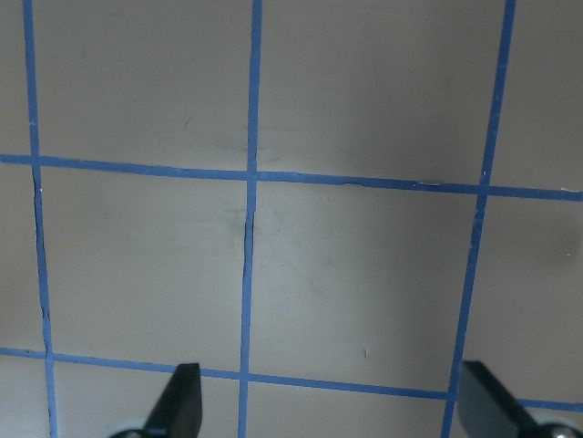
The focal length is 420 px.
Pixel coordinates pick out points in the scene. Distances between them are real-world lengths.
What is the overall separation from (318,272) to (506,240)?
0.658 ft

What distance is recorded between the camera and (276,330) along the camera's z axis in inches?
19.01

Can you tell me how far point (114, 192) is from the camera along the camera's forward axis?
18.27 inches

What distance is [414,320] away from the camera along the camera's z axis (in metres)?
0.468

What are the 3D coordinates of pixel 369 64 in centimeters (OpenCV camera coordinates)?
(7.3, -15.2, 41.7)

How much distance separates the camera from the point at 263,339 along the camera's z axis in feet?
1.596

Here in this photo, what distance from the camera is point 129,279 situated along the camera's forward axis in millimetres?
484

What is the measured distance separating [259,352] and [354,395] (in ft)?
0.402

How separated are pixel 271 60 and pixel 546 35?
0.265 meters

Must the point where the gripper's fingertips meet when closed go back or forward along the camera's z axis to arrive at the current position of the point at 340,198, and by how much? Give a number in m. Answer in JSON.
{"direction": "forward", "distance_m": 0.286}

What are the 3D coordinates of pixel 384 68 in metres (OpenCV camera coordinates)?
(0.088, -0.148, 0.417)

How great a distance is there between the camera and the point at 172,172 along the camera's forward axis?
0.455m

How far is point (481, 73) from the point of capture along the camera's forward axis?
41.1cm

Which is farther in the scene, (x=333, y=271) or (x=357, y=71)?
(x=333, y=271)

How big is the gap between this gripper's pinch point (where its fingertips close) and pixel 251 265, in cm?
31.5

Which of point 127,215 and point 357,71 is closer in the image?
point 357,71

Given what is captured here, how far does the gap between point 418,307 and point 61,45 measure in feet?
1.545

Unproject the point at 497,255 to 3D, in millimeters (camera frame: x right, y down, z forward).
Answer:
(214, 39, 446)

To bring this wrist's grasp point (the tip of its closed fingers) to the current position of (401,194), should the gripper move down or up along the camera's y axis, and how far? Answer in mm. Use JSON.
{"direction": "up", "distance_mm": 83}

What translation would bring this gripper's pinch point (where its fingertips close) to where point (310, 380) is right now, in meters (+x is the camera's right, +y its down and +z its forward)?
(0.005, 0.131, 0.332)

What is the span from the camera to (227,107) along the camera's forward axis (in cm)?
43.6

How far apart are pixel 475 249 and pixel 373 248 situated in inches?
4.21

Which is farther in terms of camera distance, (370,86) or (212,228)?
(212,228)

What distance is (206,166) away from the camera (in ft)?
1.478

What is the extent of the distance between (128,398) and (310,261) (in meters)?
0.285
